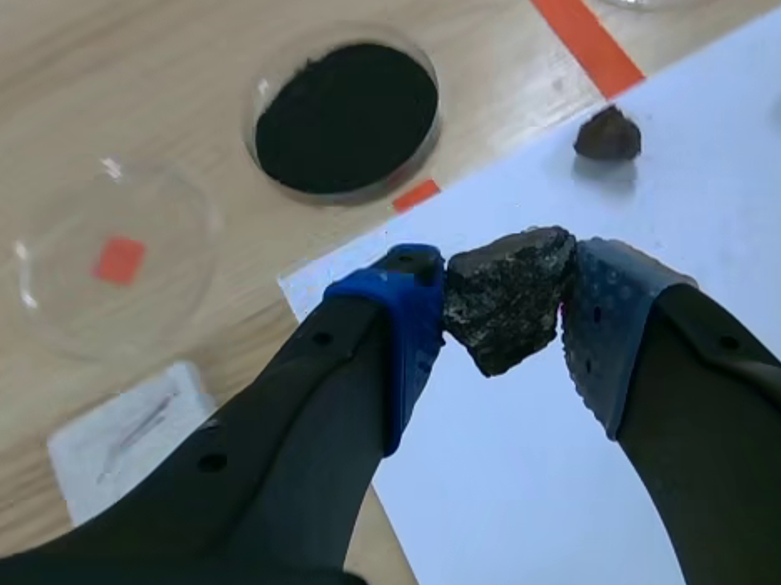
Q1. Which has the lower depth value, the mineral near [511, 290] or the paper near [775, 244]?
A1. the mineral

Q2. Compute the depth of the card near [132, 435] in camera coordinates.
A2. approximately 24.5 cm

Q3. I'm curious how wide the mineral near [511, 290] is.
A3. approximately 2.3 cm

